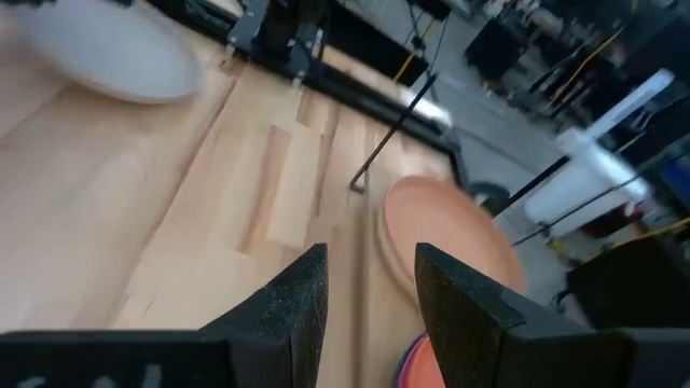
What distance separates the point at (374, 360) from the camera?
(A) 54 centimeters (B) 7 centimeters (C) 14 centimeters (D) 27 centimeters
(D)

Distance of the point at (604, 102) from the lens?
(A) 94 centimeters (B) 190 centimeters (C) 384 centimeters
(C)

How far away from the viewer does the point at (194, 246) sit?
(A) 67 centimeters (B) 31 centimeters
(B)

How far are the point at (194, 246) and the point at (604, 102) from each other?
(A) 1044 centimeters (B) 479 centimeters (C) 2275 centimeters
(B)

